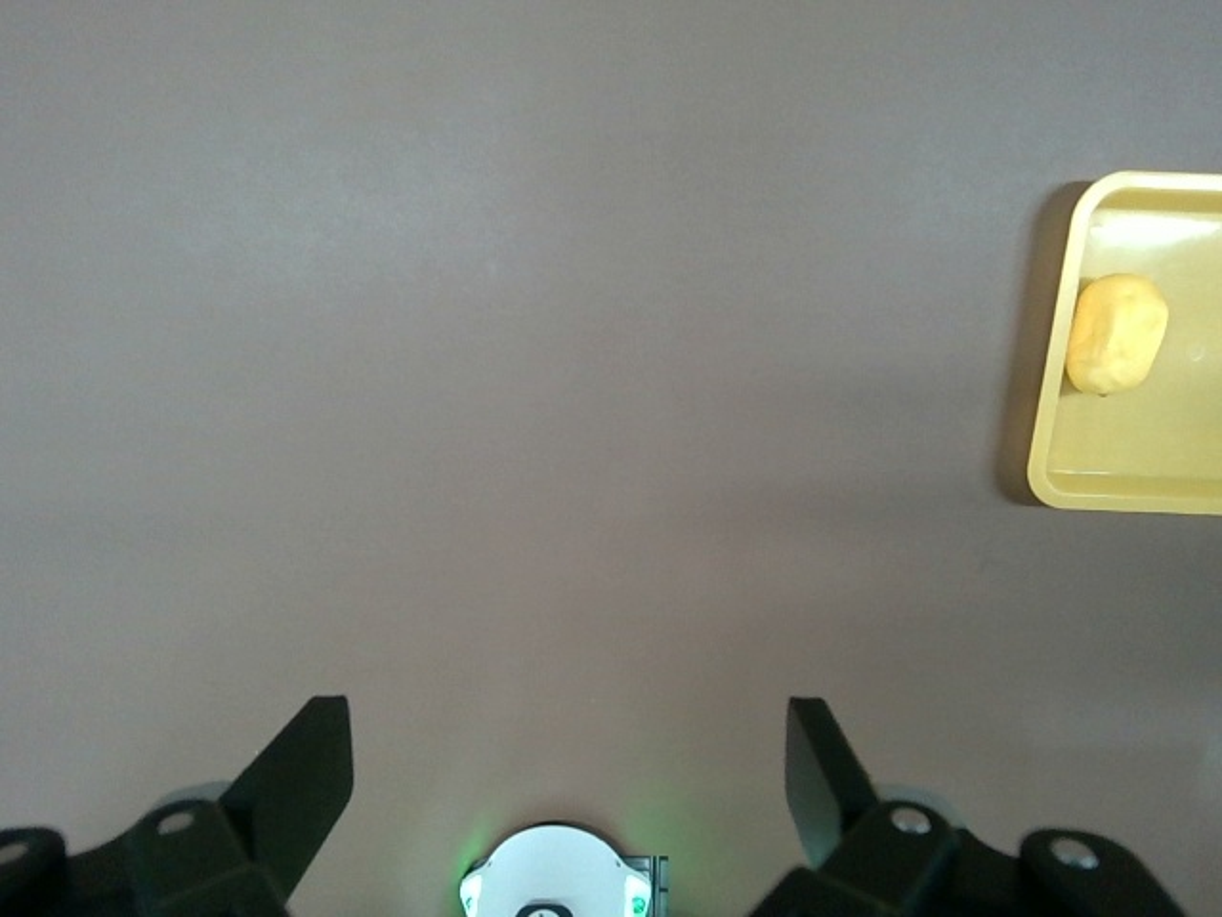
**Question:** What's the straight distance from the yellow tray seen at 1138,449 over to the oblong yellow potato seen at 1117,329? Answer in a sentence.
**Answer:** distance from the yellow tray seen at 1138,449 to the oblong yellow potato seen at 1117,329 is roughly 12.6 cm

